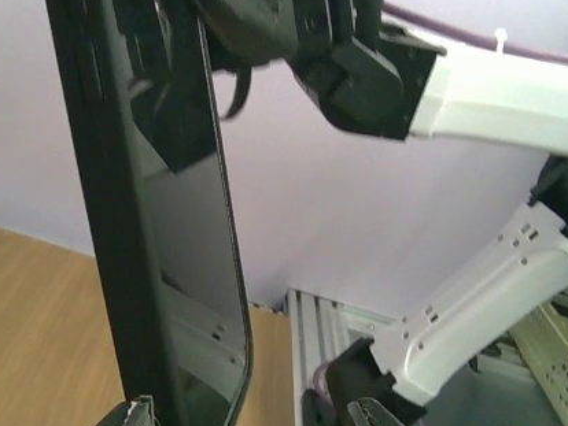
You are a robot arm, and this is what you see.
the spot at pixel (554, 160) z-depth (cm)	42
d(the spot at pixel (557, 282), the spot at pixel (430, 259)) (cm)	38
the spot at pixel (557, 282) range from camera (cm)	43
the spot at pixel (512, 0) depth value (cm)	65
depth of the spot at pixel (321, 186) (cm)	76
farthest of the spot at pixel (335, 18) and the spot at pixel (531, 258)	spot at pixel (531, 258)
